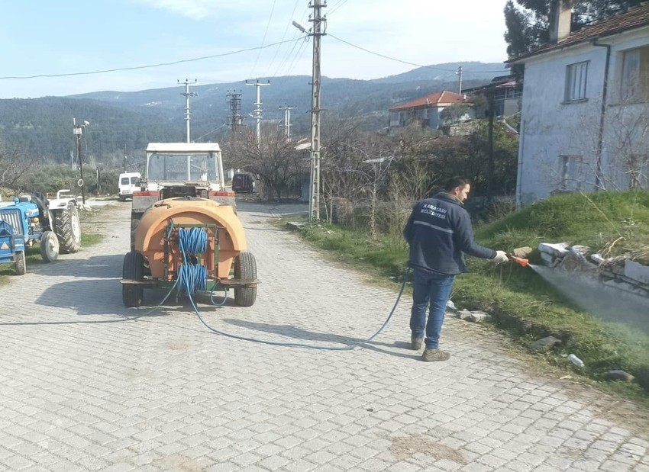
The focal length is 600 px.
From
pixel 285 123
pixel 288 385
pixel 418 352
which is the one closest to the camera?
pixel 288 385

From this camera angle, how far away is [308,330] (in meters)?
7.38

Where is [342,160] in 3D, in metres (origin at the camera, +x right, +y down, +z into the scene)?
(0.79, -3.32, 26.39)

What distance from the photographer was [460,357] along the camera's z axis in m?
6.34

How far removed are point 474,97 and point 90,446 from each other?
39.7 m

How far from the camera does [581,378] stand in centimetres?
566

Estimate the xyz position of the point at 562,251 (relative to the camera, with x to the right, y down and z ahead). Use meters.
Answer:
(3.44, 0.22, 8.70)

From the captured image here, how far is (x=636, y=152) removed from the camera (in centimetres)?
1368

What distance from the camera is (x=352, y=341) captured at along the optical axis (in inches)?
270

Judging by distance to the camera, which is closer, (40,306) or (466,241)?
(466,241)

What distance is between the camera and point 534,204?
37.6 ft

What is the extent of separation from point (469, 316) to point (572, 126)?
1324cm

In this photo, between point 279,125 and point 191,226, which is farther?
point 279,125

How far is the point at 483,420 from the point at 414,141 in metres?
20.5

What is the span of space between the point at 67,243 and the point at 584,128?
14.1m

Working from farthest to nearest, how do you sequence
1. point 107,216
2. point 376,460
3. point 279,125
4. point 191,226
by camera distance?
point 279,125 → point 107,216 → point 191,226 → point 376,460

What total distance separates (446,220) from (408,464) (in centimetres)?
267

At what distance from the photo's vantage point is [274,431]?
449cm

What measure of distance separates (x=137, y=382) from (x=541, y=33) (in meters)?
31.6

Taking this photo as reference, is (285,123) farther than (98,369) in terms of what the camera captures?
Yes

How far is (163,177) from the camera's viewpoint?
39.3 feet

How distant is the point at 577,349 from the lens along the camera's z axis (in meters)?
6.24

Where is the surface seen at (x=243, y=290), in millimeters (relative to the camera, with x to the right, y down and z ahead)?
(-1123, 766, 8383)
